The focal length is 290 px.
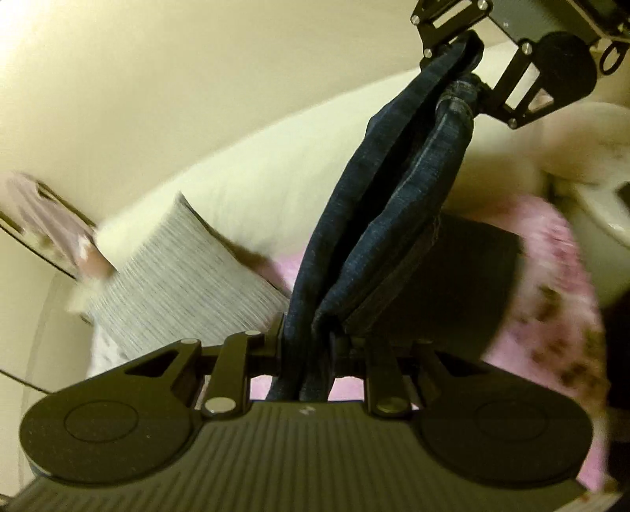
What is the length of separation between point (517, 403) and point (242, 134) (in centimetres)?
72.0

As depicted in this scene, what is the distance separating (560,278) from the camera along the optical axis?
38.6 cm

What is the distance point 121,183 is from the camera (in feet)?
2.483

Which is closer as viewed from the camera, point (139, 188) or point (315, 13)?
point (315, 13)

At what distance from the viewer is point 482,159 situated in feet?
1.552

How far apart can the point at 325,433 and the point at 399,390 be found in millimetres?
24

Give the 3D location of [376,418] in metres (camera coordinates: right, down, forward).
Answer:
(0.015, 0.037, 0.060)

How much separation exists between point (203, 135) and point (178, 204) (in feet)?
0.600

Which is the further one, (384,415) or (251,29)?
(251,29)

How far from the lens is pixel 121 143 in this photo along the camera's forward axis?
63.6cm

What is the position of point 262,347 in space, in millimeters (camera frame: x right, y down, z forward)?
(-19, 32, 103)

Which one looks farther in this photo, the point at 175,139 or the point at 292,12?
the point at 175,139

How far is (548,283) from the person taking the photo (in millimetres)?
398

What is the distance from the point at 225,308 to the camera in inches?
23.35

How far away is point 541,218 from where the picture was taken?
0.463 meters

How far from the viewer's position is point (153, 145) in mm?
655

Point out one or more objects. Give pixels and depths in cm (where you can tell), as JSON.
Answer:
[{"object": "lilac garment", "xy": [43, 221]}, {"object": "grey striped pillow", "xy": [177, 284], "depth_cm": 57.8}, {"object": "pink blanket", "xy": [551, 284], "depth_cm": 39.4}, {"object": "dark denim pants", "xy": [394, 189]}]

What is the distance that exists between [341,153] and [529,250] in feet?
1.345
